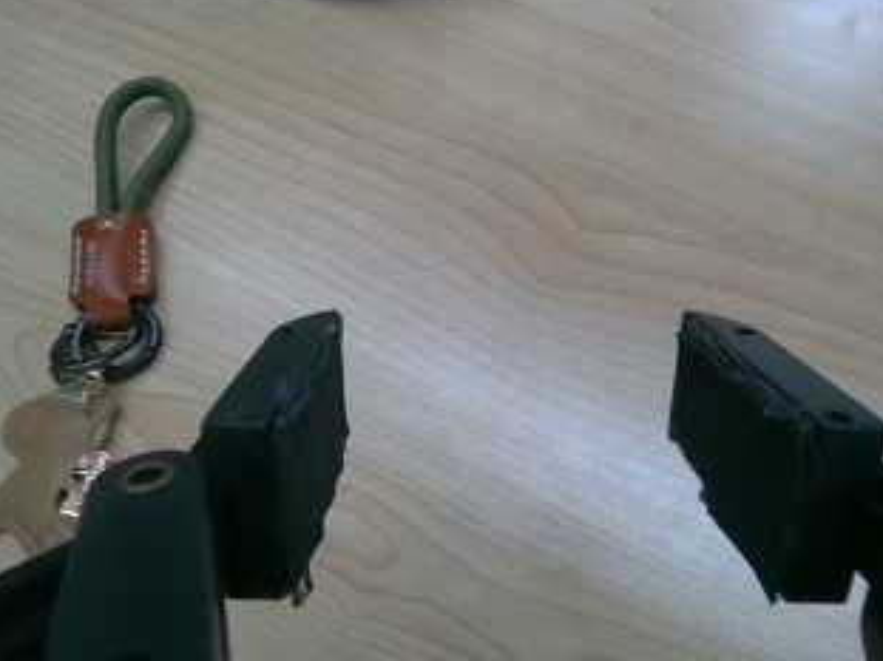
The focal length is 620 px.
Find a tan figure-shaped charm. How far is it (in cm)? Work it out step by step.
Position in the image: (58, 426)
Endpoints: (25, 550), (72, 386)
Apparent span = sqrt((72 - 25)^2 + (550 - 386)^2) = 171 px
True span: about 4.7 cm
Distance from the camera = focal length * true span / apparent span = 620 * 4.7 / 171 = 17.0 cm
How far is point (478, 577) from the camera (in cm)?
16.2
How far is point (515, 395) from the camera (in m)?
0.183
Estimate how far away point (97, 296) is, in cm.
19.4
